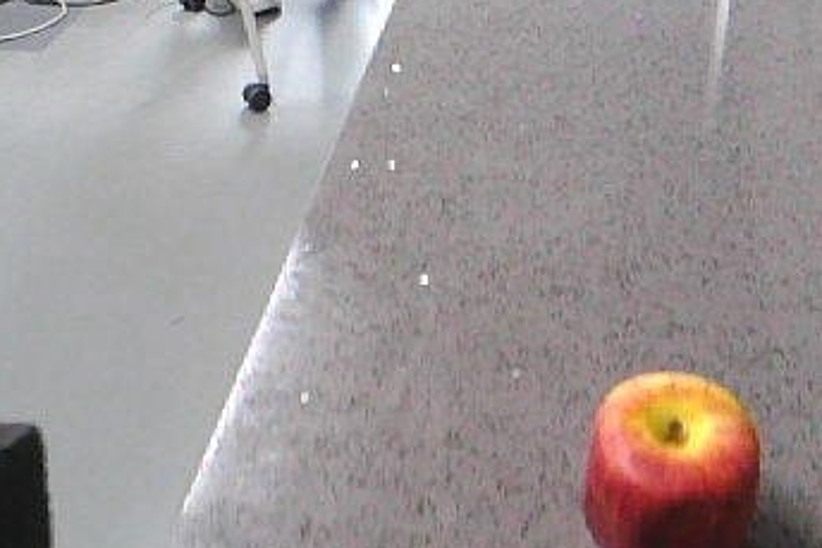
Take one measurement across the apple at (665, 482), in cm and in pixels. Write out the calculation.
True size ≈ 6.3 cm
Opposite edges: (584, 482), (758, 482)
Size in pixels = 758 - 584 = 174 px
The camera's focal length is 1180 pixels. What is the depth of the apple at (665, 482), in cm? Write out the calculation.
Distance from the camera = focal length * true size / size in pixels = 1180 * 6.3 / 174 = 42.7 cm
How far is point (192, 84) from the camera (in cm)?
253.1
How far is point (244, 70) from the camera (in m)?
2.583
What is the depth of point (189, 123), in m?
2.401
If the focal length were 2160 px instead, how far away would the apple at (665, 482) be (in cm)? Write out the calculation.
Distance from the camera = focal length * true size / size in pixels = 2160 * 6.3 / 174 = 78.2 cm
